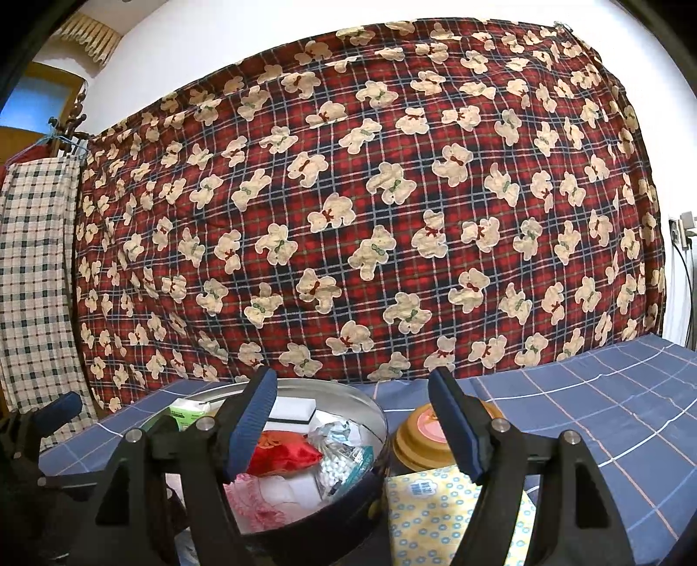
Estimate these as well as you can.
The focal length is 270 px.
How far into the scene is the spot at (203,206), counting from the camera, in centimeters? 43.2
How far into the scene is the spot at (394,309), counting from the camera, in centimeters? 42.6
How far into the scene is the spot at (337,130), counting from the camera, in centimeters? 40.8
